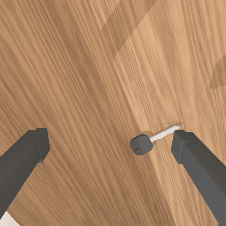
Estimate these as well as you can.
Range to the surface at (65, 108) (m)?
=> 0.149m
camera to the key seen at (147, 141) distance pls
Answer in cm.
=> 15.9cm
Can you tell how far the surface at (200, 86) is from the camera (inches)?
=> 5.6in
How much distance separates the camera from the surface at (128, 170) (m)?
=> 0.176m
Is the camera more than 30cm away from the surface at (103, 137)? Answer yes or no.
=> no
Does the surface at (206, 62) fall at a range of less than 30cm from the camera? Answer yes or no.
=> yes
